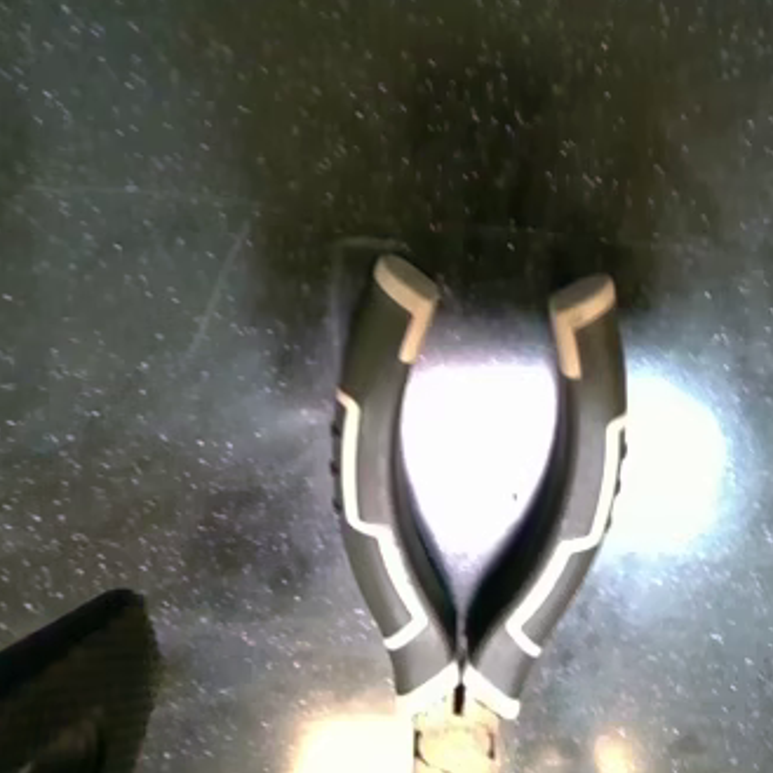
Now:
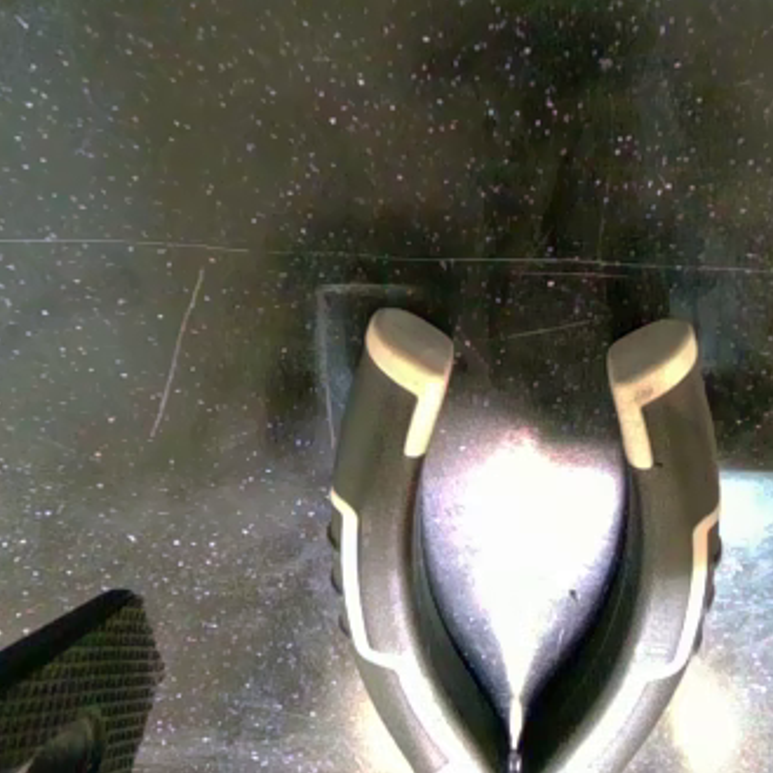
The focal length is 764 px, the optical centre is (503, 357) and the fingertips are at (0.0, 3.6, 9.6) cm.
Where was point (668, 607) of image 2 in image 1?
[587, 490]
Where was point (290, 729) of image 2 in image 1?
[276, 612]
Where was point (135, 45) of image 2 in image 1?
[217, 50]
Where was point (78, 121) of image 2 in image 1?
[165, 101]
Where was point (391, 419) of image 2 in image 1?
[391, 331]
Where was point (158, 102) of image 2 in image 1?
[229, 92]
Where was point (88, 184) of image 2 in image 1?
[166, 149]
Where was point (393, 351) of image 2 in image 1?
[397, 279]
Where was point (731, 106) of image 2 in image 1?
[644, 127]
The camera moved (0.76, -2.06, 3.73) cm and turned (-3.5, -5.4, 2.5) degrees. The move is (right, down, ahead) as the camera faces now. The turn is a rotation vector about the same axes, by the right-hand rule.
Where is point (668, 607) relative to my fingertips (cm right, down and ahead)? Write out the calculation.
Match in image 1: (587, 490)
Lens distortion: small
Corrected for the turn = (587, 490) rotated by (3.5, 5.4, -2.5) degrees = (665, 439)
Shift in y = 439 - 607 = -168 px
Pixels from centre = 439 - 357 = 82 px
Depth = (focal length * move down - pixels from centre * move ahead) / shift = (764 * (-2.06) - 82 * 3.73) / (-168) = (-1573.84 - 305.86) / (-168) = -1879.7 / (-168) = 11.2 cm
Right of the camera = (x - centre x) * depth / focal length = (668 - 503) * 11.2 / 764 = 2.4 cm
Down from the camera = (y - centre y) * depth / focal length = (607 - 357) * 11.2 / 764 = 3.7 cm
Offset = (right, down, depth) - fingertips = (2.4, 3.7, 11.2) - (0.0, 3.6, 9.6) = (2.4, 0.1, 1.6) cm
Would the fingertips close on that exact spot? maybe
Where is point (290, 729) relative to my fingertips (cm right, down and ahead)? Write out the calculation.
Match in image 1: (276, 612)
Lens distortion: small
Corrected for the turn = (276, 612) rotated by (3.5, 5.4, -2.5) degrees = (366, 564)
Shift in y = 564 - 729 = -165 px
Pixels from centre = 564 - 357 = 207 px
Depth = (focal length * move down - pixels from centre * move ahead) / shift = (764 * (-2.06) - 207 * 3.73) / (-165) = (-1573.84 - 772.11) / (-165) = -2345.95 / (-165) = 14.2 cm
Right of the camera = (x - centre x) * depth / focal length = (290 - 503) * 14.2 / 764 = -4.0 cm
Down from the camera = (y - centre y) * depth / focal length = (729 - 357) * 14.2 / 764 = 6.9 cm
Offset = (right, down, depth) - fingertips = (-4.0, 6.9, 14.2) - (0.0, 3.6, 9.6) = (-4.0, 3.3, 4.6) cm
Would the fingertips close on that exact spot? no
